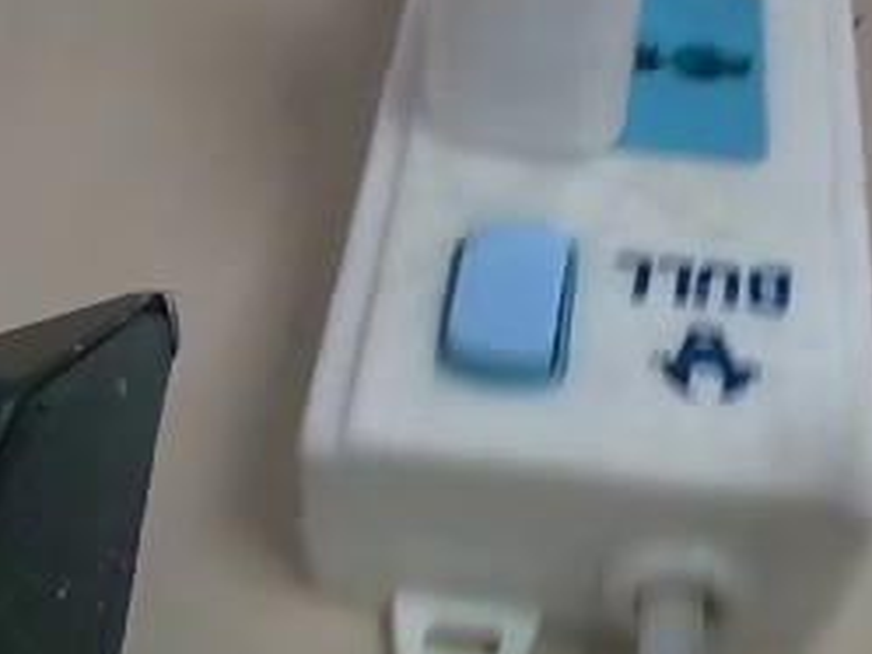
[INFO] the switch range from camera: 13.3 cm
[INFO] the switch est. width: 1.2 cm
